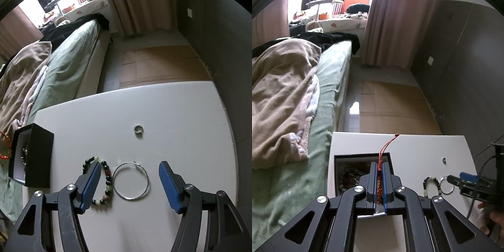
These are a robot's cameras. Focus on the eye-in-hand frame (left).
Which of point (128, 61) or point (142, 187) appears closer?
point (142, 187)

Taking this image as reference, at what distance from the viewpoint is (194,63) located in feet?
2.430

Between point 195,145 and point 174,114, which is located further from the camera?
point 174,114

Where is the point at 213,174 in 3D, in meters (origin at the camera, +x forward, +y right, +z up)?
(0.112, 0.111, -0.060)

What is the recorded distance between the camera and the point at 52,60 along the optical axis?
0.468 metres

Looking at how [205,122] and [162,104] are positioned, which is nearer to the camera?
[205,122]

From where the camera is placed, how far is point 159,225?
0.107 meters

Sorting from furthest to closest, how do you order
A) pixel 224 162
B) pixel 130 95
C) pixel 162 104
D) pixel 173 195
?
pixel 130 95, pixel 162 104, pixel 224 162, pixel 173 195

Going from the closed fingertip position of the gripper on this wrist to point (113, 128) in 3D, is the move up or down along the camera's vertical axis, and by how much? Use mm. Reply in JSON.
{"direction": "up", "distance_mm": 40}

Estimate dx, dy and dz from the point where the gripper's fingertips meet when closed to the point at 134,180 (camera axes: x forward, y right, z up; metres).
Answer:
(0.018, 0.007, -0.026)

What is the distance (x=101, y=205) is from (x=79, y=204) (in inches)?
4.01

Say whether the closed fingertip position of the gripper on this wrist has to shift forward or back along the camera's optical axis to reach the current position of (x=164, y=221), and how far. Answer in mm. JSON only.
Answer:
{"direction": "back", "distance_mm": 18}

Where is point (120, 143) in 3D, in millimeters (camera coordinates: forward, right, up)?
(172, -8, -25)

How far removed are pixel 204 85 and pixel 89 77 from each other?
0.636 metres

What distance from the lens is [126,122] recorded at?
0.599 ft

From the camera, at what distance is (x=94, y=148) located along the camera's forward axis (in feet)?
0.595

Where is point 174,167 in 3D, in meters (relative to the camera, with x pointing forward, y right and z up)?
(0.135, 0.060, -0.052)

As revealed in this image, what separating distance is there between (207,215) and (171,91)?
19.2 centimetres

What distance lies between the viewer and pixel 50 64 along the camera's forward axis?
1.473 ft

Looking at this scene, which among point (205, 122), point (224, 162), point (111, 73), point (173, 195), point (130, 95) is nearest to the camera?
point (173, 195)

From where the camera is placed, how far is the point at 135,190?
5.45 inches

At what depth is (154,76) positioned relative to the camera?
0.786 m

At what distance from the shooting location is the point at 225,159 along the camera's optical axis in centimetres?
11.2

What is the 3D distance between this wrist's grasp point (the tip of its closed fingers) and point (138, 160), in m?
0.030

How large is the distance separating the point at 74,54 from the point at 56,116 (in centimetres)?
44.8

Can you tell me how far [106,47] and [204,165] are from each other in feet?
3.911

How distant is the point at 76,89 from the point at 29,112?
0.273 meters
